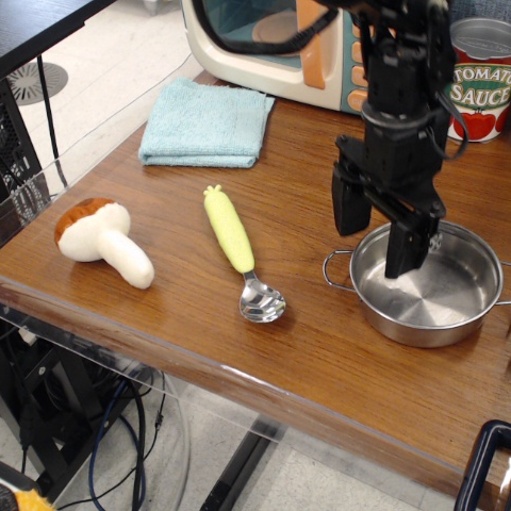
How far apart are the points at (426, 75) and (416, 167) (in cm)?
6.2
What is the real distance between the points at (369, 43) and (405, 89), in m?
0.034
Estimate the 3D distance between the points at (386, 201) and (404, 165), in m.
0.031
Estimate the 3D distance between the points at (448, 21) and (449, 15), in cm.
0.3
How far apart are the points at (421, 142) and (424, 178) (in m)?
0.025
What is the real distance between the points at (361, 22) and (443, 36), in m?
0.045
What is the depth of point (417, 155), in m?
0.400
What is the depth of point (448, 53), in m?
0.369
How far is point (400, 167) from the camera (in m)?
0.397
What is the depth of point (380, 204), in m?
0.427
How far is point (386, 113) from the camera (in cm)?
37.8
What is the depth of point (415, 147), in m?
0.394
